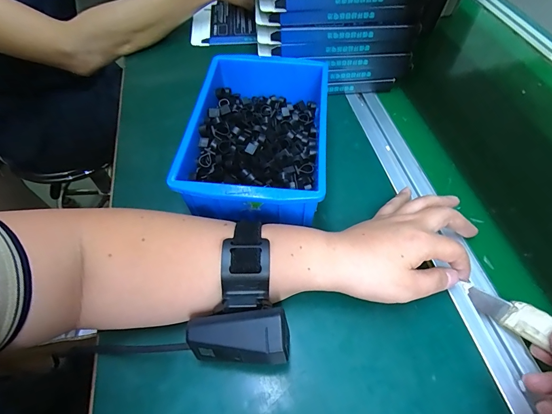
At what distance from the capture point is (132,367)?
253 mm

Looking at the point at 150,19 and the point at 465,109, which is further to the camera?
the point at 150,19

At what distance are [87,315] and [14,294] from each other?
0.051m

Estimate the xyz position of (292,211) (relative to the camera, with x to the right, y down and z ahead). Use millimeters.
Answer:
(16, 4, 291)

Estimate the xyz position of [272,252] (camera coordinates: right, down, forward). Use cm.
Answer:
(-0.2, 3.4, 24.3)

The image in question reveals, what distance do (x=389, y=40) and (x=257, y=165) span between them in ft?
0.797

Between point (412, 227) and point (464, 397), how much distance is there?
0.132 m

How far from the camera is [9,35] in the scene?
0.462 metres

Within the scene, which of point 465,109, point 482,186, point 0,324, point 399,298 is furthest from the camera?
point 465,109

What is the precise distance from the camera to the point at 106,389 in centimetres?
24.6

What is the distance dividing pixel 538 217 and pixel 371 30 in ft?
0.927

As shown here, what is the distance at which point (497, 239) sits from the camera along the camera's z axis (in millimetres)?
311

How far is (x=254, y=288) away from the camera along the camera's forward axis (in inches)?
9.48

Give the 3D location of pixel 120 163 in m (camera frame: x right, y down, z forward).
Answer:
(-0.181, -0.051, 0.385)

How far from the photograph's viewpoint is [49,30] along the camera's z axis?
45.6 cm

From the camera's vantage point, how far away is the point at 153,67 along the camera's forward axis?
530 mm

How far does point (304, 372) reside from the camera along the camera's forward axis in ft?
0.813

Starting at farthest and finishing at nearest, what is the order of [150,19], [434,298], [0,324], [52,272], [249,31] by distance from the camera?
[249,31] → [150,19] → [434,298] → [52,272] → [0,324]

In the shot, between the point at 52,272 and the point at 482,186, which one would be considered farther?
the point at 482,186

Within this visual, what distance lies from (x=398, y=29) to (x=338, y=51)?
0.242ft

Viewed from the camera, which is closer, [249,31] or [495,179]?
[495,179]

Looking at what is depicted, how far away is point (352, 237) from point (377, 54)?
27.1 cm

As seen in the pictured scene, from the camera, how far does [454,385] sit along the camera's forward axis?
23.8 centimetres
